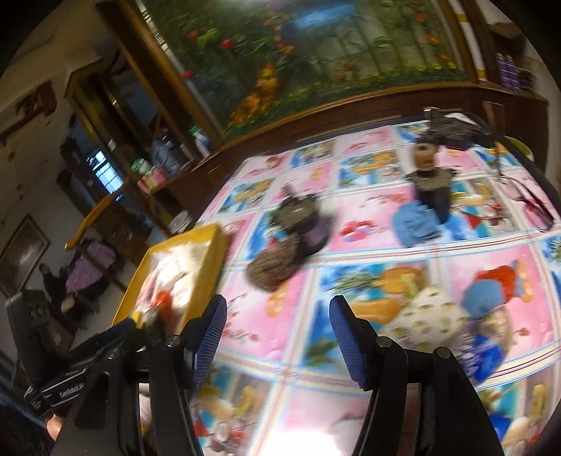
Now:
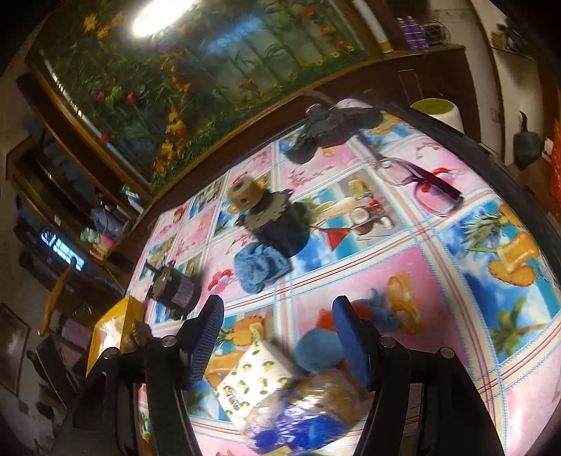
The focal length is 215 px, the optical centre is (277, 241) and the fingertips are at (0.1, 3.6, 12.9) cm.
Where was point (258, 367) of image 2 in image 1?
[438, 307]
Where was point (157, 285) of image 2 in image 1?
[289, 215]
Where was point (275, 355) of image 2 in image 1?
[452, 298]
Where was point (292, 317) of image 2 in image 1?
[446, 273]
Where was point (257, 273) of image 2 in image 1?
[423, 228]
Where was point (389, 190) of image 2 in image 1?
[507, 200]
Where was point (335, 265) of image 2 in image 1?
[478, 241]
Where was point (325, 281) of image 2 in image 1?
[472, 251]
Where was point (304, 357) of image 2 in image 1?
[473, 302]
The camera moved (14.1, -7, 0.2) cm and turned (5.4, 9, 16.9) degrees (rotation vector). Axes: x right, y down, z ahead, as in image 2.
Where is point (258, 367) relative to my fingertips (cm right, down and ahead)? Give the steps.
In image 1: (438, 307)
Lens distortion: too large to triangulate
Depth: about 15.0 cm
Right of the camera: about -1.5 cm
Down from the camera: about 10.0 cm
Offset = (right, down, depth) - fingertips = (-1.5, 10.0, 15.0) - (0.1, 3.6, 12.9) = (-1.6, 6.4, 2.1) cm
Between the fingers? no
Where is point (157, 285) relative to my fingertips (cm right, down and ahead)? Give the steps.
In image 1: (289, 215)
Lens distortion: too large to triangulate
Depth: about 27.7 cm
Right of the camera: about -17.7 cm
Down from the camera: about 6.5 cm
Offset = (right, down, depth) - fingertips = (-17.7, 6.5, 27.7) - (0.1, 3.6, 12.9) = (-17.8, 2.9, 14.8) cm
Between the fingers? no
